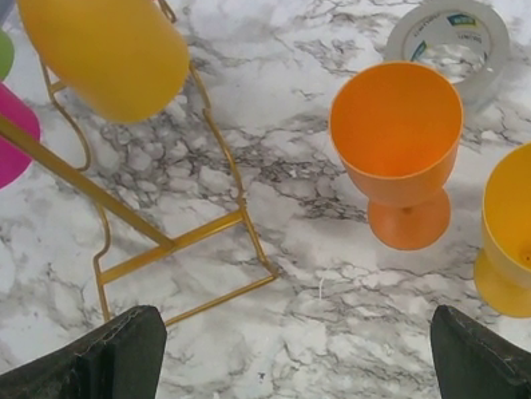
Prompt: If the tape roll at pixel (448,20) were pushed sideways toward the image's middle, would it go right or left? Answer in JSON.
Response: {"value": "left"}

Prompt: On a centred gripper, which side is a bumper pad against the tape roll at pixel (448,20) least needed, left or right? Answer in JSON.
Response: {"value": "left"}

